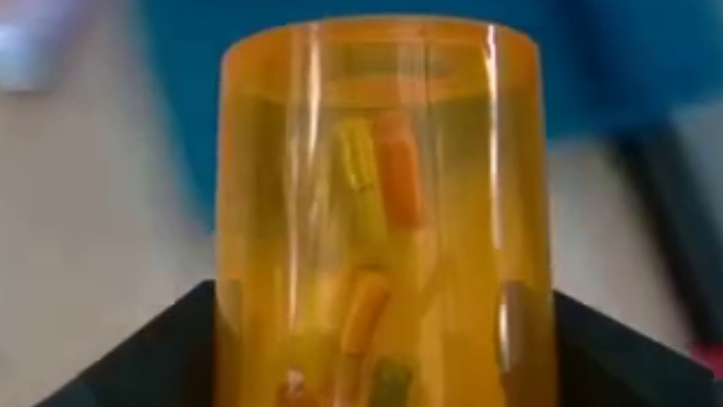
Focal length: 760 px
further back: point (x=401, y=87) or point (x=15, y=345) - point (x=15, y=345)
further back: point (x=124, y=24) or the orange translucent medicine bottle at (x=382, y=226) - point (x=124, y=24)
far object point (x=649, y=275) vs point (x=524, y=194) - point (x=649, y=275)
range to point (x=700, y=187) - 12.1 inches
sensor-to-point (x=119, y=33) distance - 10.5 inches
